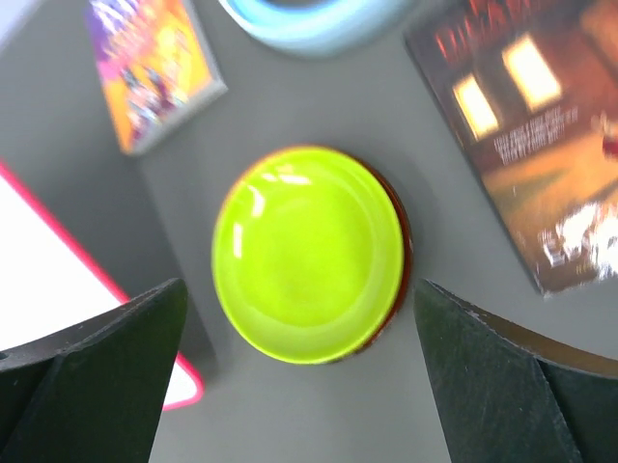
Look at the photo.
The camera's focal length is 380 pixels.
Q: Checking: how far is the surface at (143, 403) from my camera right now? Give it in mm.
A: 109
Q: How much farther from the camera is the surface at (145, 201) than the surface at (588, 364)? Give it in mm.
A: 314
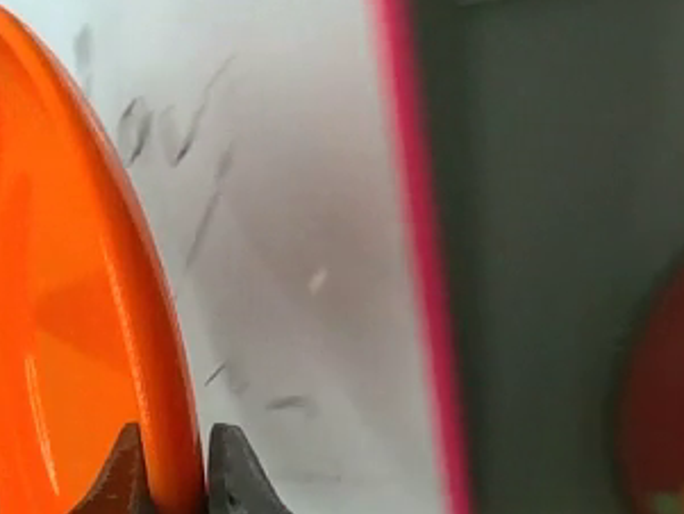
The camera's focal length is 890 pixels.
Q: Checking: how far is the surface at (553, 355) from my camera right now? Give it in mm.
A: 331
